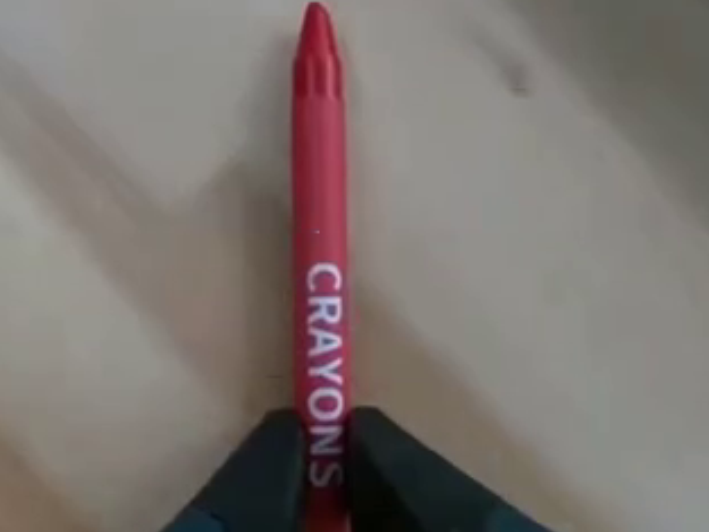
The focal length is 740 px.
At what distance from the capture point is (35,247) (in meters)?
0.10

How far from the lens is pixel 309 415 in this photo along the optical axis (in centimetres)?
10.0

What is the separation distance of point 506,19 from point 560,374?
5.3 centimetres

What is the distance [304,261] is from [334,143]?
0.055 ft

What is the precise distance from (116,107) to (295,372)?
47mm

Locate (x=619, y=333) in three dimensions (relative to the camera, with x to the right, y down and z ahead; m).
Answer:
(0.039, 0.010, 0.114)

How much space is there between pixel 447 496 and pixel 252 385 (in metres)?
0.04

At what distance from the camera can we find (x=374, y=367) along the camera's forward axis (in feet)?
0.36

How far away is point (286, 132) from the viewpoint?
4.31 inches

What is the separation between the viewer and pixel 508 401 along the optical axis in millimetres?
112

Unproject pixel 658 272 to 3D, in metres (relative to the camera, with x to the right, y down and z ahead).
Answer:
(0.044, 0.001, 0.114)

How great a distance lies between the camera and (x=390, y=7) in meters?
0.11

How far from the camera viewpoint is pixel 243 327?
4.25 inches

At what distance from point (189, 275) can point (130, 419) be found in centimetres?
2.3

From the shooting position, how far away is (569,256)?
11.3 cm

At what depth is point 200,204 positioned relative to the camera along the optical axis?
10.8cm

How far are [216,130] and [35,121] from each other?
0.03 metres

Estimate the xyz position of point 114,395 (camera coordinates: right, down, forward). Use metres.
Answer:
(-0.036, 0.019, 0.105)
